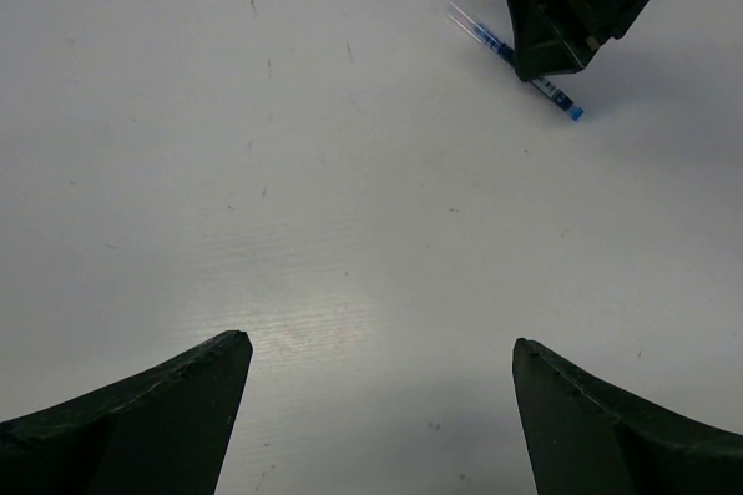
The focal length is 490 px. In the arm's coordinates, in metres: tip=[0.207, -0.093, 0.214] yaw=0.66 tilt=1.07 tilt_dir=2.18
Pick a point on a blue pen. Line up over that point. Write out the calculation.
Blue pen: pixel (468, 24)
Going straight down, the gripper lands at: (365, 367)
Error right in the picture ≈ 0.077 m
Error up in the picture ≈ 0.275 m
Picture right, in the arm's axes = (cos(yaw), sin(yaw)) = (cos(0.66), sin(0.66)) = (0.790, 0.613)
Picture up, in the arm's axes = (-sin(yaw), cos(yaw)) = (-0.613, 0.790)
Move = error right × picture right + error up × picture up = 0.077 × (0.790, 0.613) + 0.275 × (-0.613, 0.790) = (-0.108, 0.264) m
Target = tip + move = (0.207, -0.093) + (-0.108, 0.264) = (0.099, 0.171) m
Length of the move = √((-0.108)² + 0.264²) = 0.285 m
Lined up to begin with (within 0.02 m)? 0.285 ≥ 0.02, so no
